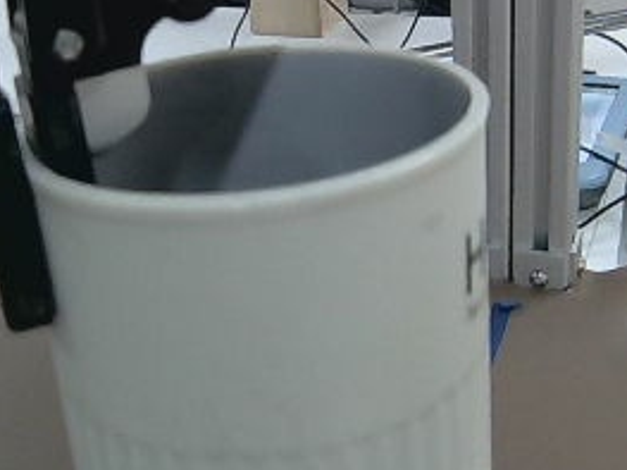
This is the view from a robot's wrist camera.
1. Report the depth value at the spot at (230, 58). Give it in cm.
22.5 cm.
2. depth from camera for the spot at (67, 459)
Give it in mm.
526 mm.
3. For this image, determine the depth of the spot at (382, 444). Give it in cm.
18.4 cm.
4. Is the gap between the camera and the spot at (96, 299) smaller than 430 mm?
Yep.
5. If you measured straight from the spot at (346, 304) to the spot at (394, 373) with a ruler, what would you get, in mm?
17 mm.
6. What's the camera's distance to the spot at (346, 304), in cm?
17.1 cm.
